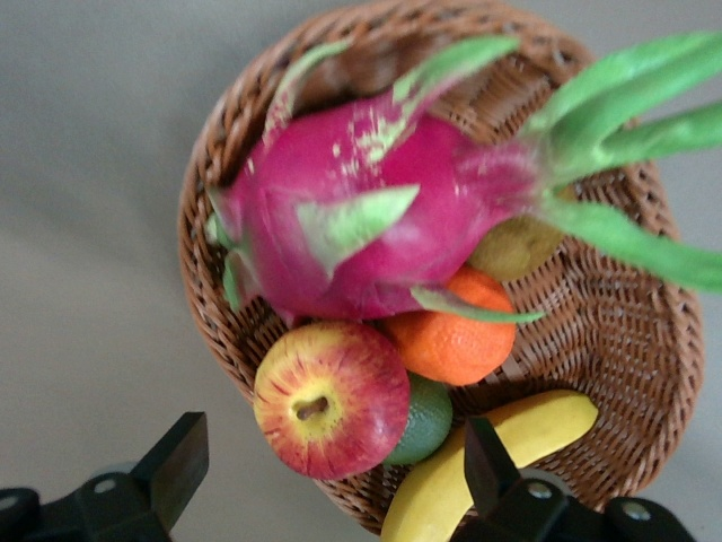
The green fruit located at (423,424) is where the dragon fruit located at (372,220) needs to go. Does it have to move closer to the camera or farther from the camera?
Answer:
Farther
With the green fruit located at (423,424) as the fixed target, is the dragon fruit located at (372,220) moved down or up in the image?
Answer:
Down
To get the apple located at (333,398) onto the dragon fruit located at (372,220), is the required image direction down or up?
Answer:
Up
